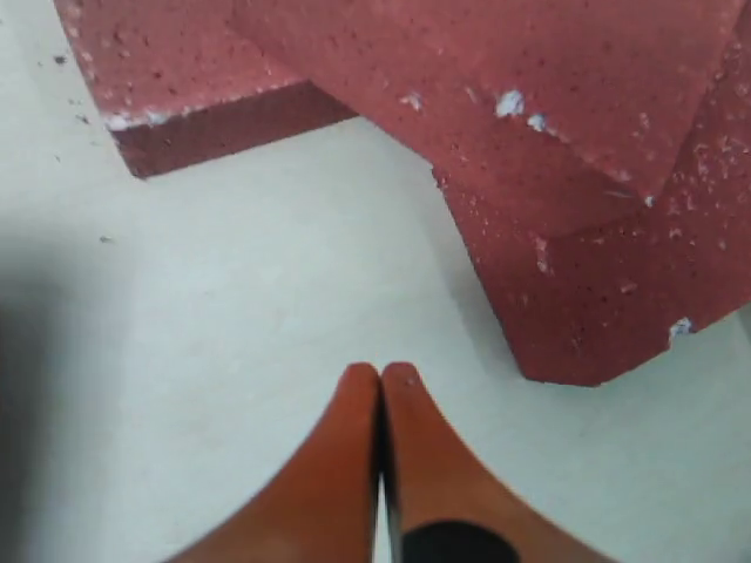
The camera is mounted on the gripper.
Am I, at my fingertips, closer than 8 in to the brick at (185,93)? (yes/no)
Yes.

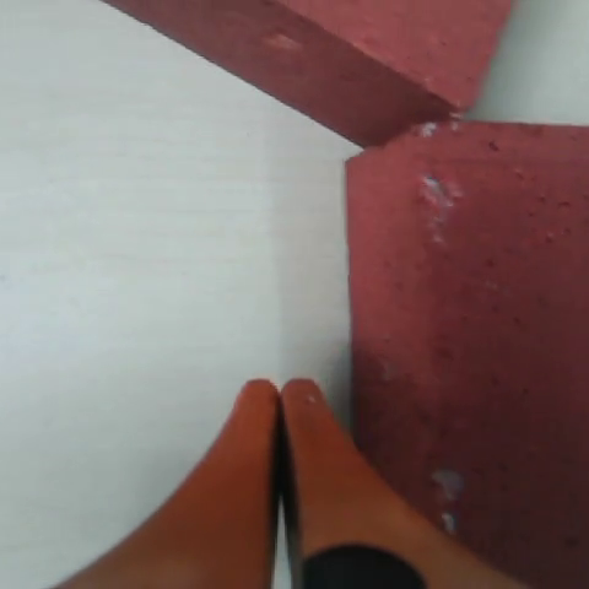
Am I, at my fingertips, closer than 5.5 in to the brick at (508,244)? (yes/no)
Yes.

